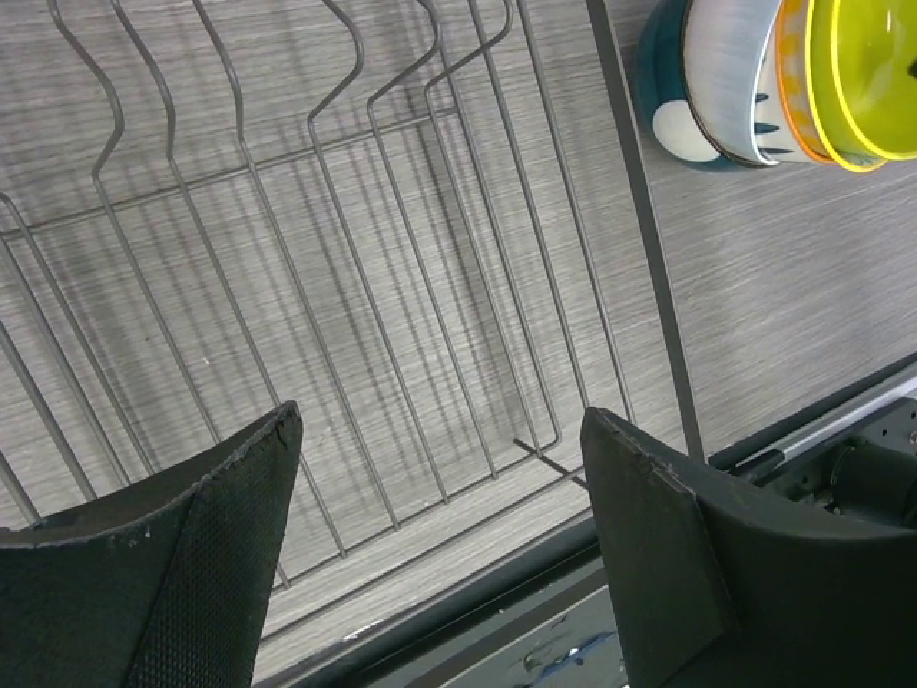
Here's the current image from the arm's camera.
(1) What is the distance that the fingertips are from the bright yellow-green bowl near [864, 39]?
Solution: 0.261 m
